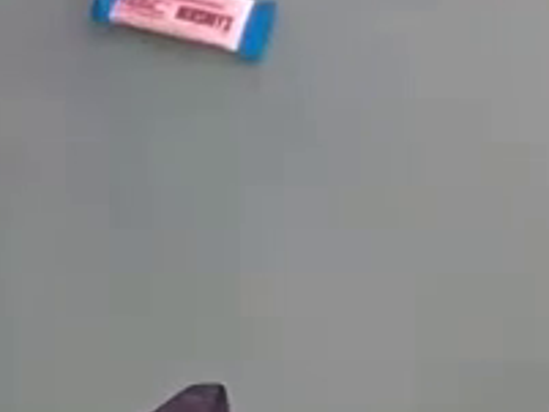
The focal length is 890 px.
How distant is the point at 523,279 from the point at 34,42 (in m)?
0.292

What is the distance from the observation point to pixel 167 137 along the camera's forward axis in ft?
1.537

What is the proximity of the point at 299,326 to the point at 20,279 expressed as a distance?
142mm

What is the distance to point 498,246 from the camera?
0.420m

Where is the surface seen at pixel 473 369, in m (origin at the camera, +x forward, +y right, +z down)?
(0.398, 0.092, 0.075)

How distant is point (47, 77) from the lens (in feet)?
1.620

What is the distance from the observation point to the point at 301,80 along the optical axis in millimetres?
470

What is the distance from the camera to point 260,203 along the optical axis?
0.446m

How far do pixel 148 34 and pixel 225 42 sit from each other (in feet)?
0.157

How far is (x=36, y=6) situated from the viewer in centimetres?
51.3

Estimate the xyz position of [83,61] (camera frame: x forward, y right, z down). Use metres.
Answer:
(0.494, -0.102, -0.077)

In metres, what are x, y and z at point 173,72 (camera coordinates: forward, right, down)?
(0.484, -0.053, -0.070)

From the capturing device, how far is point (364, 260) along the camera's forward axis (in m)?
0.427

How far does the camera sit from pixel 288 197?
1.461ft

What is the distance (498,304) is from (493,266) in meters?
0.019

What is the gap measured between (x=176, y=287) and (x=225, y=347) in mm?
40

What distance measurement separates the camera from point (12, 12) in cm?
51.4

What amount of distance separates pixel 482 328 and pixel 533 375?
0.104 feet
